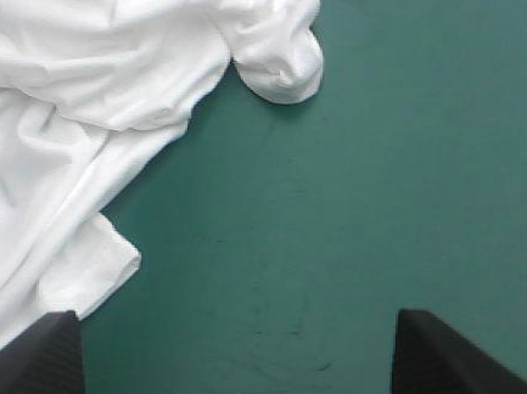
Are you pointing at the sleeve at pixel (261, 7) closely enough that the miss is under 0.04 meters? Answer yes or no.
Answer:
No.
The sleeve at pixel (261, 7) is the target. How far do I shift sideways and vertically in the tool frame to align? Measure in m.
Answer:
0.020 meters right, 0.049 meters up.
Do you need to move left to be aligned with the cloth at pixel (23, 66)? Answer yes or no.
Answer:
Yes.
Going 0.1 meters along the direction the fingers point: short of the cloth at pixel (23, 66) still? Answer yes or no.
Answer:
Yes.
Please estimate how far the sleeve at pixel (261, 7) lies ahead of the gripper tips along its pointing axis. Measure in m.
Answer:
0.306 meters forward.
